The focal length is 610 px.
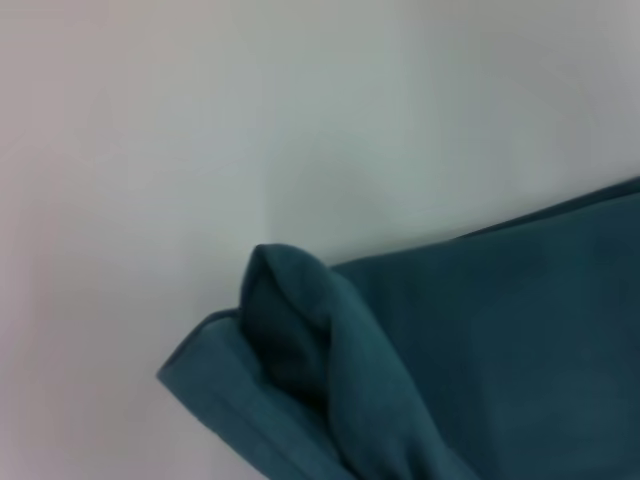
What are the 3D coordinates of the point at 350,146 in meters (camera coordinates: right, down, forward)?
(0.020, -0.052, 0.325)

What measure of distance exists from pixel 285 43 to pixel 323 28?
2.4cm

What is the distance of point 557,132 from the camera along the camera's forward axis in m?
0.35

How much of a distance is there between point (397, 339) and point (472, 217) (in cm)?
8.1

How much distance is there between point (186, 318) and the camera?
290mm

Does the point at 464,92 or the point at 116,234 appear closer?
the point at 116,234

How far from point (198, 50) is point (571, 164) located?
214 millimetres

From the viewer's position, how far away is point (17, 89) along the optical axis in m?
0.30

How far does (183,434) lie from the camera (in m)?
0.28

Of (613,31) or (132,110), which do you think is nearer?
(132,110)

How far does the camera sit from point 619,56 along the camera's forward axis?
1.208 ft

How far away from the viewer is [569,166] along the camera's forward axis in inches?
13.52

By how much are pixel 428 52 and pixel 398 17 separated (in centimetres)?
2.7

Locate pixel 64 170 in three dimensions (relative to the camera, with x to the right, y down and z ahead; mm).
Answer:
(-121, -36, 298)

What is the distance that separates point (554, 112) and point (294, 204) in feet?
0.53

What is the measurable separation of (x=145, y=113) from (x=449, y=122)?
163 millimetres

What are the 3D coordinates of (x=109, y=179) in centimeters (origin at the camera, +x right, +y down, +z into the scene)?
(-10.0, -3.2, 30.1)

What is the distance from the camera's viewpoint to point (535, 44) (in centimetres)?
36.0

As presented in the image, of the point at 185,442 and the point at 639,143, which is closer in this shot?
the point at 185,442

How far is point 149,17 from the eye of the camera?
0.33m

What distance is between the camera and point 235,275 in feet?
0.98
